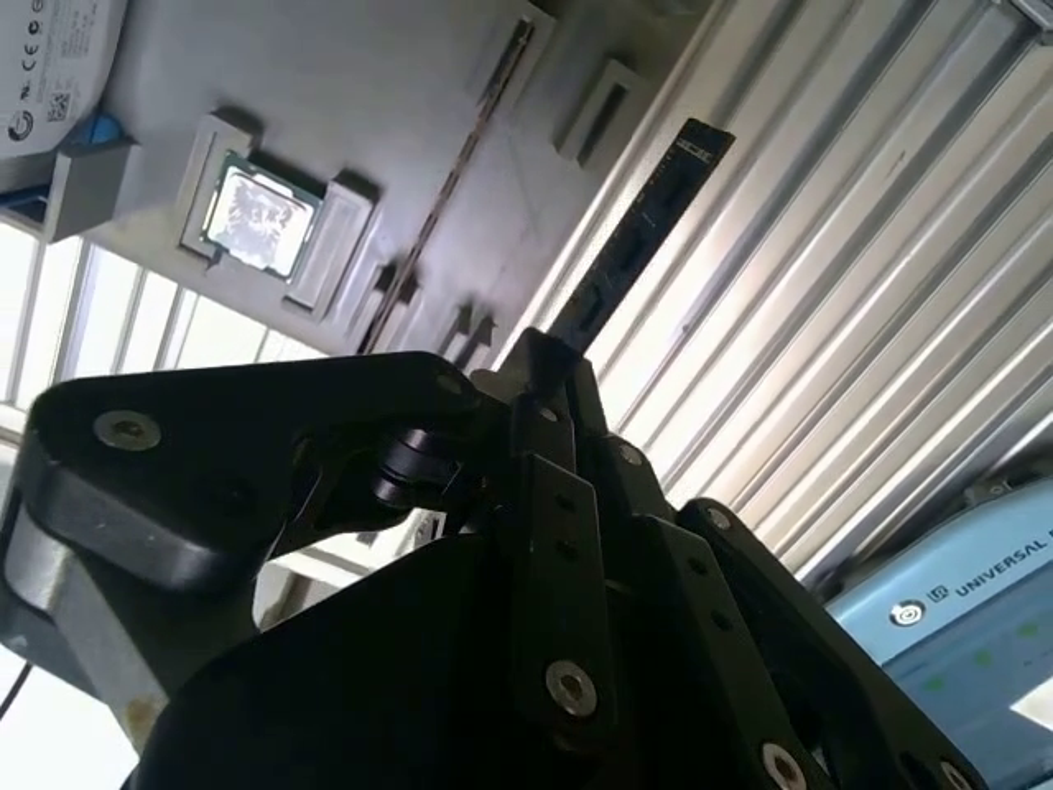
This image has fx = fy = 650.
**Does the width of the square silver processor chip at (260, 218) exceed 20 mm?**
yes

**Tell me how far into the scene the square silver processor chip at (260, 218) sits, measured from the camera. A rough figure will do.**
0.24 m

